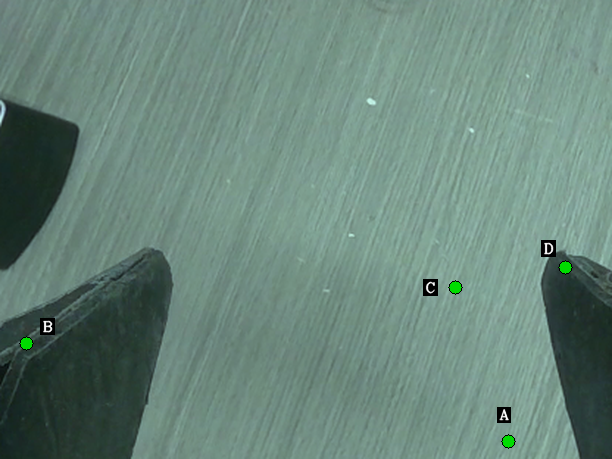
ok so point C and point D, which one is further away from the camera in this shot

point C

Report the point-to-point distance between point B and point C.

29.6 cm

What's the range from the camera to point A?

35.3 cm

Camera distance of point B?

9.5 cm

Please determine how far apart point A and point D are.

25.6 cm

